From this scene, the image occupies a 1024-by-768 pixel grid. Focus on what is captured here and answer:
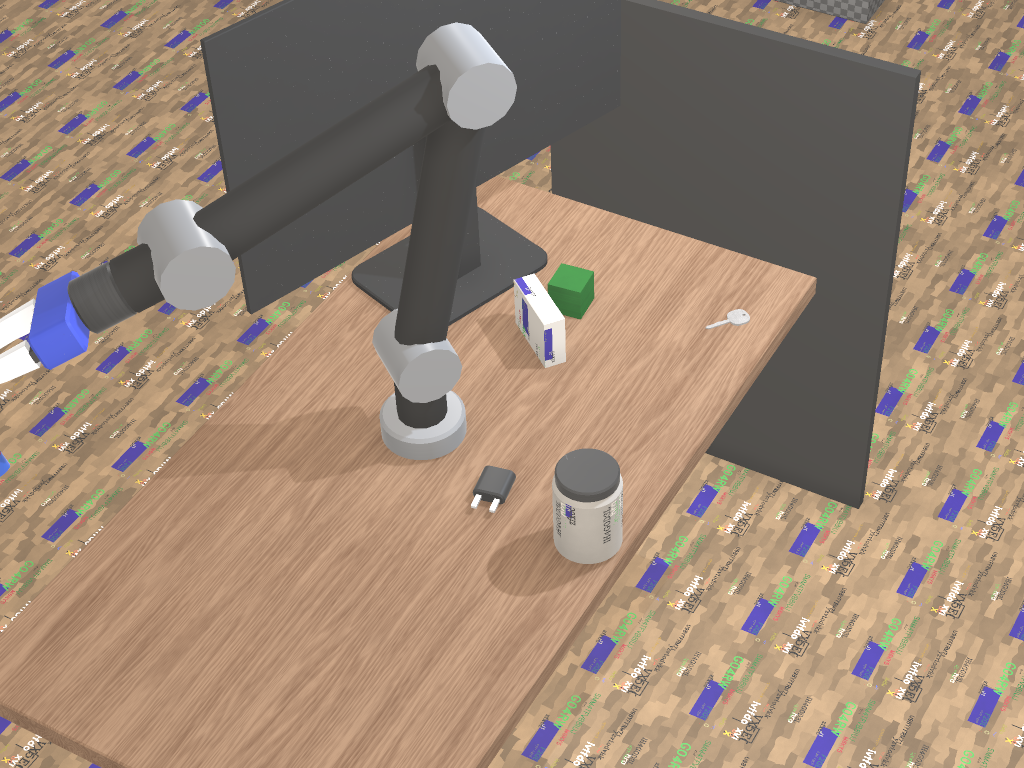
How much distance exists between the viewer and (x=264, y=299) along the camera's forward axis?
2.230 m

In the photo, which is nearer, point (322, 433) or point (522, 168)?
point (322, 433)

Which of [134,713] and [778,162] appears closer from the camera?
[134,713]

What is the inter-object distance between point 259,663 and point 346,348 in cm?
50.0

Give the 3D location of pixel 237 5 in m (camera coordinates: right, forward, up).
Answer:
(-0.626, 4.268, 0.863)

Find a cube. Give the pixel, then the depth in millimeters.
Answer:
(572, 290), 2342 millimeters

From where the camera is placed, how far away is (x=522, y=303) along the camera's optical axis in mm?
2314

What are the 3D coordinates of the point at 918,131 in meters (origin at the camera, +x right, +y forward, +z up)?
(0.830, 3.820, 0.515)

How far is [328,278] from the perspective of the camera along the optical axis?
3.543 meters

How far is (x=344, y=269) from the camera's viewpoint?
11.684ft

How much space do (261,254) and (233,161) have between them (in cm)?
14.3

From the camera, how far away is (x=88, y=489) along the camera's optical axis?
3.158 meters

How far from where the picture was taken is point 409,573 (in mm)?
2068

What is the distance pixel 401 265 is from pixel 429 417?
0.335 meters

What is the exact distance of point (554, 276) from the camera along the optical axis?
2363 millimetres

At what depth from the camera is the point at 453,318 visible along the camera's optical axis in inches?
93.14

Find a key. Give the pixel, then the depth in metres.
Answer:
(733, 318), 2.356 metres

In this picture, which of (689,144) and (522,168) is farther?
(522,168)

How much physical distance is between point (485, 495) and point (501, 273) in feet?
1.305
